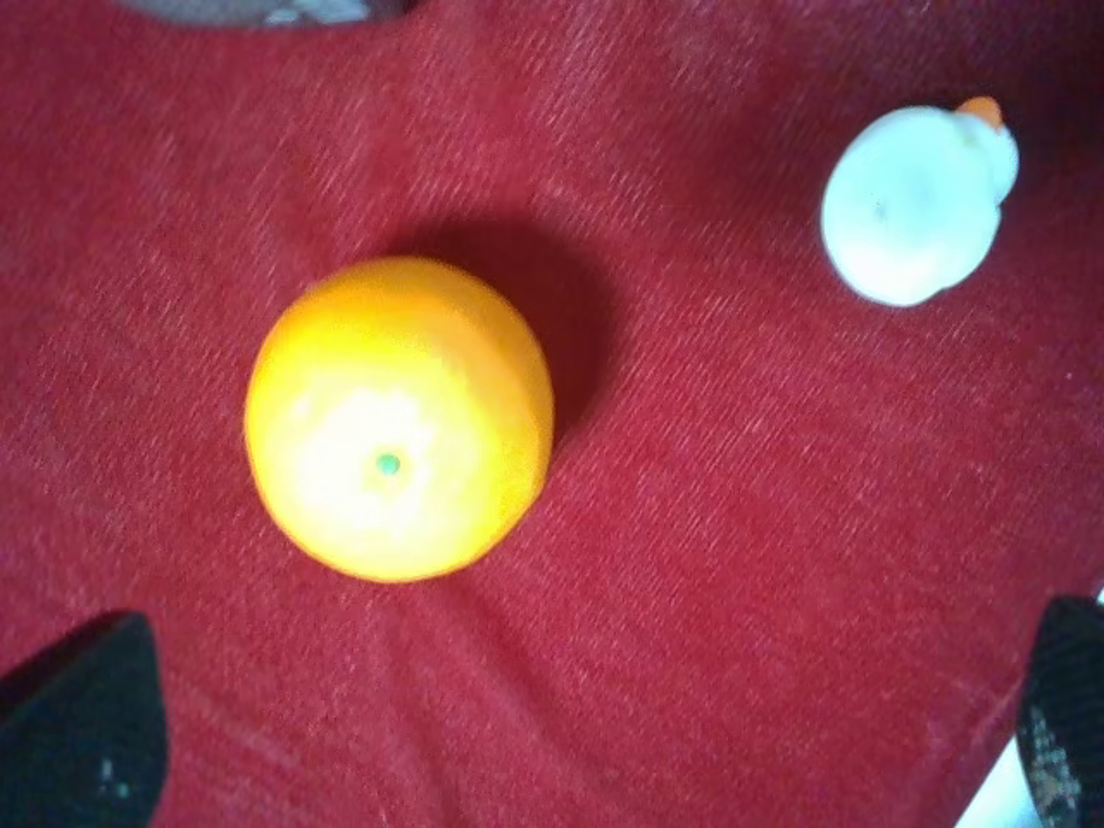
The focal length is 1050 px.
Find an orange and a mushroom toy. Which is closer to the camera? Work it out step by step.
Orange: pixel (401, 420), depth ≈ 23.3 cm
Mushroom toy: pixel (915, 206), depth ≈ 26.3 cm
Comparison: 23.3 < 26.3
Closer to the camera: orange
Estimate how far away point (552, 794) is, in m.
0.34
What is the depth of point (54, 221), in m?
0.29
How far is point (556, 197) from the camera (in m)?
0.29
